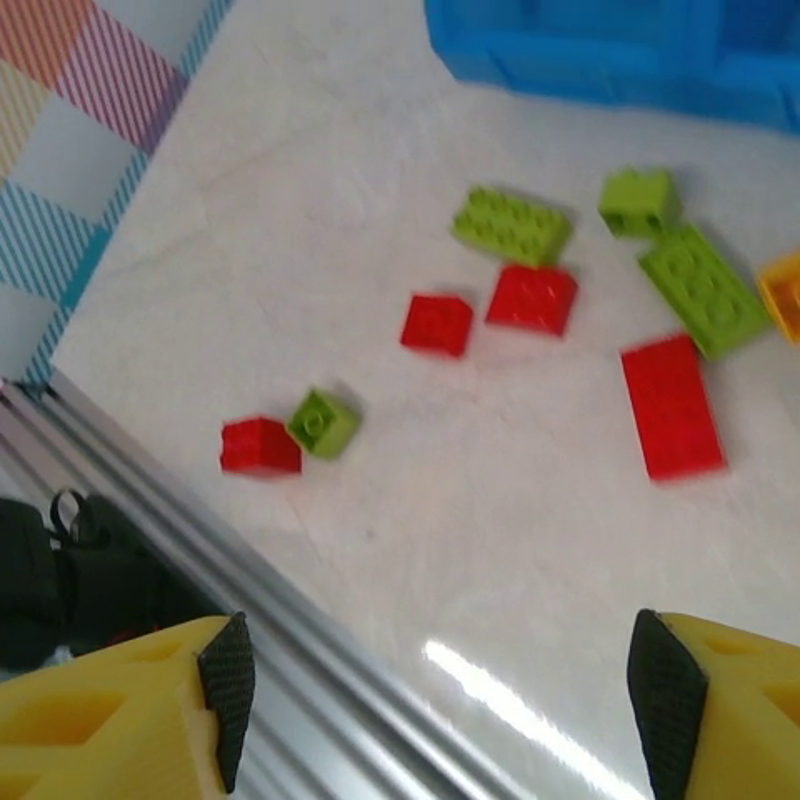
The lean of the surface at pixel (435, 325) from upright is 79 deg.
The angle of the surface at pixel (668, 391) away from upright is 88 deg.
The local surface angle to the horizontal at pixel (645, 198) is 3 deg.
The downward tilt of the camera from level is 54 deg.
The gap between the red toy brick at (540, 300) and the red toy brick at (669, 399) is 4.0 centimeters.
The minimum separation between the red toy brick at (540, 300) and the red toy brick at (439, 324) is 1.4 centimeters.
